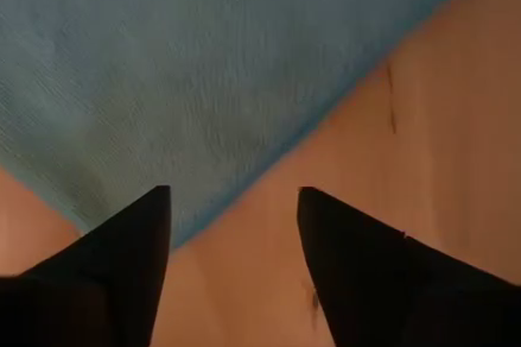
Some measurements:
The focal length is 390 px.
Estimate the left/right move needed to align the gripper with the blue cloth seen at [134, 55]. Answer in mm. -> It comes to 34 millimetres left.
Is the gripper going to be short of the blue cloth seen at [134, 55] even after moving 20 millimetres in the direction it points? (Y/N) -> Y.
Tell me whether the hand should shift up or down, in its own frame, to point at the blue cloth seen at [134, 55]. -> The gripper should go up.
